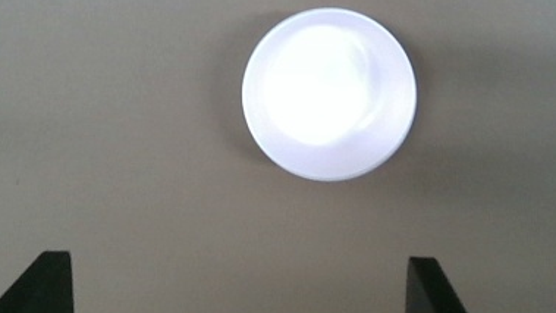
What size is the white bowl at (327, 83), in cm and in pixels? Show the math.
Real size ≈ 12.4 cm
Edge pixels: (268, 33), (389, 155)
Size in pixels = √((389 − 268)² + (155 − 33)²) = 172 px
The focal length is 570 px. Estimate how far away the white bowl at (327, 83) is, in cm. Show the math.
Depth = focal length × real size / size in pixels = 570 × 12.4 / 172 = 41.1 cm
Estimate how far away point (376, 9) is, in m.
0.43
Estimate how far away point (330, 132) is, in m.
0.43
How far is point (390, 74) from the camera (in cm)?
41.2
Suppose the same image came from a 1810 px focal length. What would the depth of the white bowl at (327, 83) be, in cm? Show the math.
Depth = focal length × real size / size in pixels = 1810 × 12.4 / 172 = 130.5 cm
